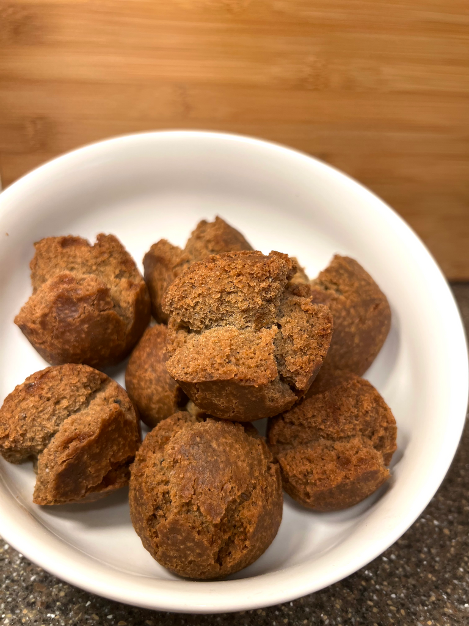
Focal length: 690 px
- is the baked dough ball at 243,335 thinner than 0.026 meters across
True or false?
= false
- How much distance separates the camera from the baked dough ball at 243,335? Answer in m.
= 0.217
